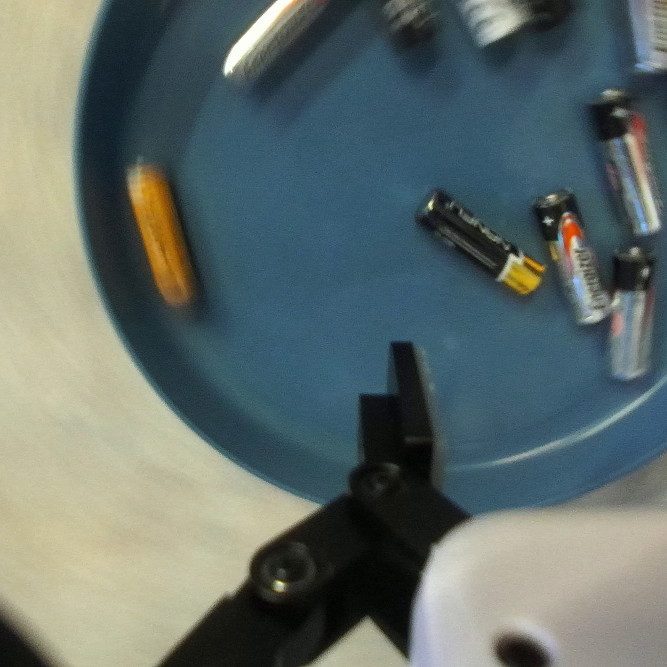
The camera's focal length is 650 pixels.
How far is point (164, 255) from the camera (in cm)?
23.0
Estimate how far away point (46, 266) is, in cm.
25.0
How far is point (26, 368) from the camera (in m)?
0.268
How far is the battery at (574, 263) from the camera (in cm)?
24.4
